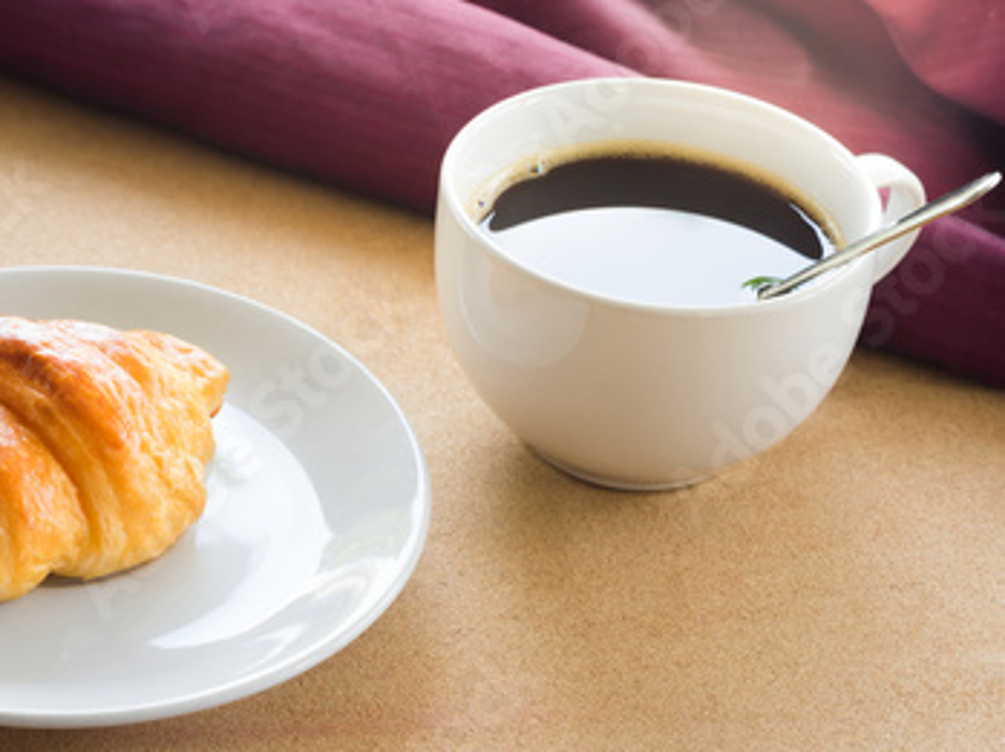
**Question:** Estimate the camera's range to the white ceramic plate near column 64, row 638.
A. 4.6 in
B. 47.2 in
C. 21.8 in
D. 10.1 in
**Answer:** C

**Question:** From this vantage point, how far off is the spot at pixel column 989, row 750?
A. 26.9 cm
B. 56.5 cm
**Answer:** B

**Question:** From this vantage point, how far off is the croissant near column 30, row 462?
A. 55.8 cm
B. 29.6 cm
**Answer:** A

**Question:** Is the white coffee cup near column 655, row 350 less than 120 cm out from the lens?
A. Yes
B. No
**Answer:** A

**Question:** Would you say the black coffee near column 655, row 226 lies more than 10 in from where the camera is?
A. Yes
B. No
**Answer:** A

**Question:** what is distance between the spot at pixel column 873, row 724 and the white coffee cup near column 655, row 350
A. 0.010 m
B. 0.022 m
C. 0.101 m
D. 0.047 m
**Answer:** C

